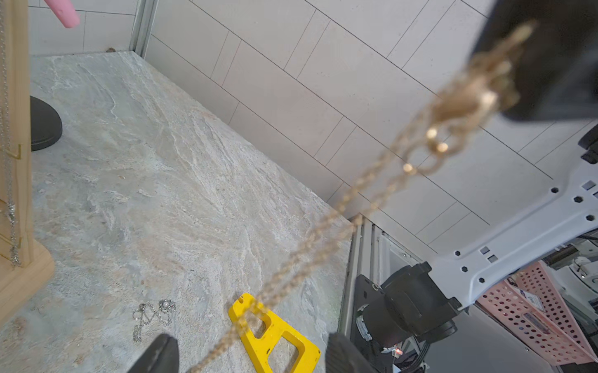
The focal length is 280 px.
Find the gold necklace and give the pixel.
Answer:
(469, 97)

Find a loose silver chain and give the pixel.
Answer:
(154, 313)

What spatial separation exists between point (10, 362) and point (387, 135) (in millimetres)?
668

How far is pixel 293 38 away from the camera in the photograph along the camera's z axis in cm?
60.4

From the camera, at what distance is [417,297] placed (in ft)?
1.299

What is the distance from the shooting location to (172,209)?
1.312 ft

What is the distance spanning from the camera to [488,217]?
0.674m

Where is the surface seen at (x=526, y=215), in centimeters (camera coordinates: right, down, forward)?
(24.7, 3.0, 35.5)

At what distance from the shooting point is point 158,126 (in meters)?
0.508

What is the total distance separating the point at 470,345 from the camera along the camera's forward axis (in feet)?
2.019

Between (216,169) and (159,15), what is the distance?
1.406 feet

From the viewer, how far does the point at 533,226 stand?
1.143 feet

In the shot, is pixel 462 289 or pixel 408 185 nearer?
pixel 462 289

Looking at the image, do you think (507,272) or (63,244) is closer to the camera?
(63,244)

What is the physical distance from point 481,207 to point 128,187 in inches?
27.66

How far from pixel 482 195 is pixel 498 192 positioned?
2.6cm

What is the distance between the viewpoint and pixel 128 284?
29.4cm

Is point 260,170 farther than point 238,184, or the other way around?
point 260,170

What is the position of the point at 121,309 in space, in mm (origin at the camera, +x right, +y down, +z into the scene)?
(-194, 125, 273)
